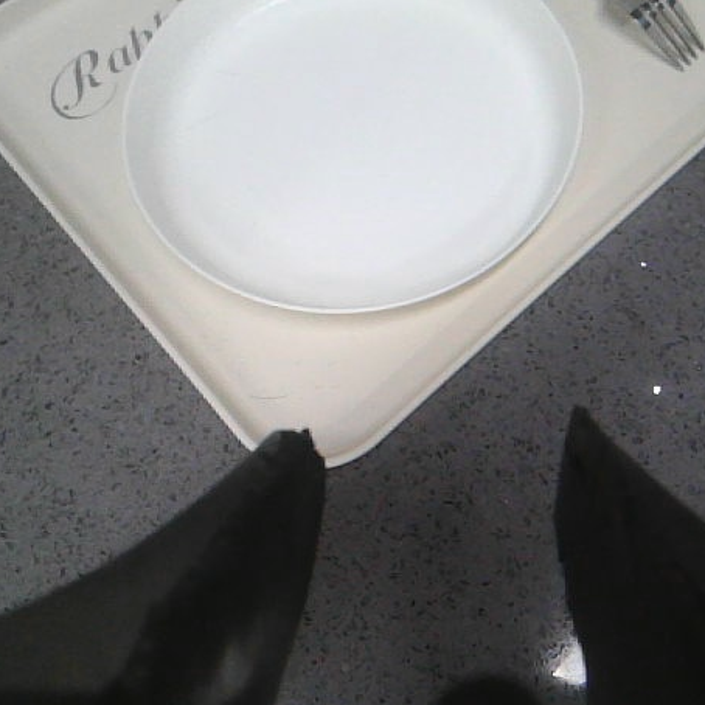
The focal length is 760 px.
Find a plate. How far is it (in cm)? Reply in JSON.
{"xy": [348, 140], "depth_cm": 32.2}
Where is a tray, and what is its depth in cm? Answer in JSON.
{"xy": [41, 70], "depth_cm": 34.6}
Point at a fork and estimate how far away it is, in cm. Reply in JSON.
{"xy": [679, 47], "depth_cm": 32.8}
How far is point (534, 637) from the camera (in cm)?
24.7
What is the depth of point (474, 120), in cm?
32.2
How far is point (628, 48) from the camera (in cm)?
33.6
